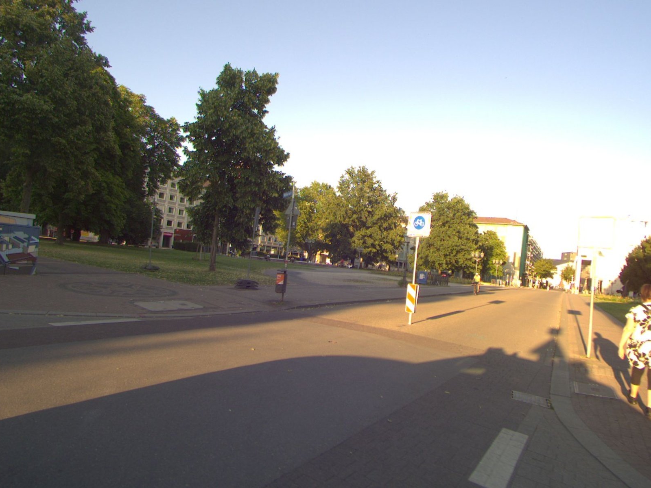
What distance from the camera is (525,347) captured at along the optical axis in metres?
9.98

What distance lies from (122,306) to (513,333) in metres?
10.8

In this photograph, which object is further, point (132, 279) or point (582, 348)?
point (132, 279)

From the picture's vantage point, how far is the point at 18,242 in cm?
1167

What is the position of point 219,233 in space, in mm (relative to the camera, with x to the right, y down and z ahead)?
(-4924, -453, 18812)

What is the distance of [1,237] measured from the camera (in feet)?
37.2

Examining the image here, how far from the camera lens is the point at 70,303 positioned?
342 inches

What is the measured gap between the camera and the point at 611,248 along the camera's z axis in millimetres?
8587

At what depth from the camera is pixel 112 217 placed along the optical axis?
1298 inches

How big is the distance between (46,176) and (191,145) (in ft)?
43.0

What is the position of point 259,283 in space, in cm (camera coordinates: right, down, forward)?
(-296, 172, 1820)

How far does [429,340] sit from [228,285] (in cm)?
934

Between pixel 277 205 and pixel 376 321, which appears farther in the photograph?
pixel 277 205

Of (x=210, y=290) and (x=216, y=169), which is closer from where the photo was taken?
(x=210, y=290)

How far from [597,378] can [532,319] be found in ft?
35.9

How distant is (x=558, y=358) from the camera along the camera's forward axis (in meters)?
8.48

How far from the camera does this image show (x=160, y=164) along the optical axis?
48700 millimetres

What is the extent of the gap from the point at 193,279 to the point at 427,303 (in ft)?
36.4

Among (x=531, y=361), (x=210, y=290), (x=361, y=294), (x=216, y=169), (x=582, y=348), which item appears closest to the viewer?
(x=531, y=361)

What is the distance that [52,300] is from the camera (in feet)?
29.1

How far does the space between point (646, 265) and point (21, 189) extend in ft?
293

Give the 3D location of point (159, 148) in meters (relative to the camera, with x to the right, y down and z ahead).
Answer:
(-20.09, -11.11, 49.51)

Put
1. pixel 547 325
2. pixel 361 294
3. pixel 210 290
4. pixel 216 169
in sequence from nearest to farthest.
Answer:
pixel 210 290
pixel 547 325
pixel 216 169
pixel 361 294
